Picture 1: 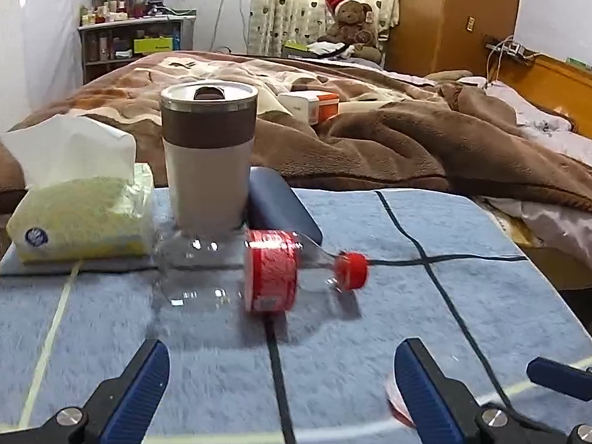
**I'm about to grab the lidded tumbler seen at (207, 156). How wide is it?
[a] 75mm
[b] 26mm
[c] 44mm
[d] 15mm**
a

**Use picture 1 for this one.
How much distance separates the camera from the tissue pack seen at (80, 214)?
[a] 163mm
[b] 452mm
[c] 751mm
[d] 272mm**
d

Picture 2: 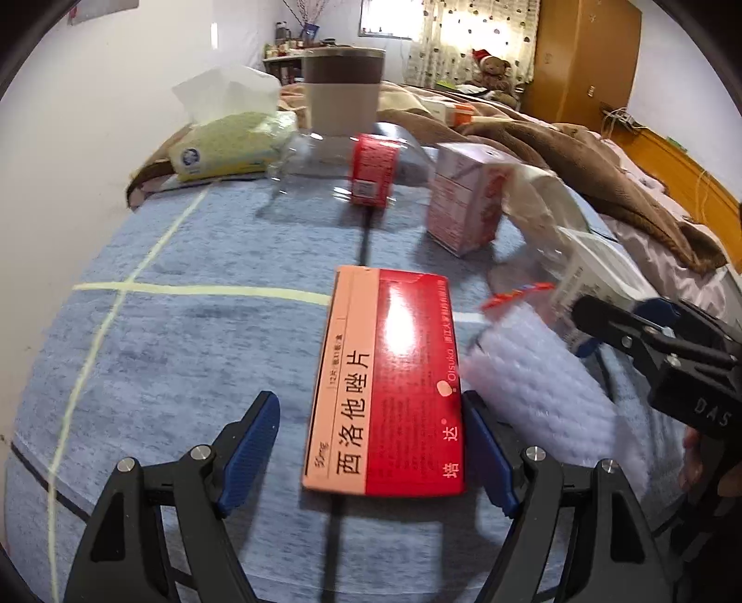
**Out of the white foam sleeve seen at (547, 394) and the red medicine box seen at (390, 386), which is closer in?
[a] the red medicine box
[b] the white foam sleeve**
b

